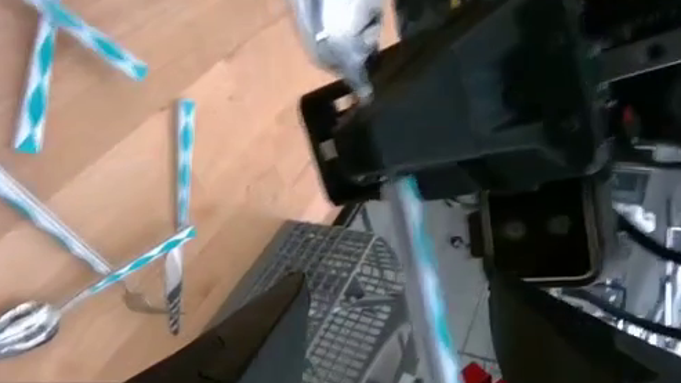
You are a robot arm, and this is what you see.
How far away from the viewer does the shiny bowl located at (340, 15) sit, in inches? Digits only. 4.5
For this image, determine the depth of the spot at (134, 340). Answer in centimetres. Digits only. 40.3
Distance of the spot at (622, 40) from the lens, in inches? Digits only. 5.3
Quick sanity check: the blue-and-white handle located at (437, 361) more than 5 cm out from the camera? Yes
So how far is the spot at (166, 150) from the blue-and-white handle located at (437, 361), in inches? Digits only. 14.0
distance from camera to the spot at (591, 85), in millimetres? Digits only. 130
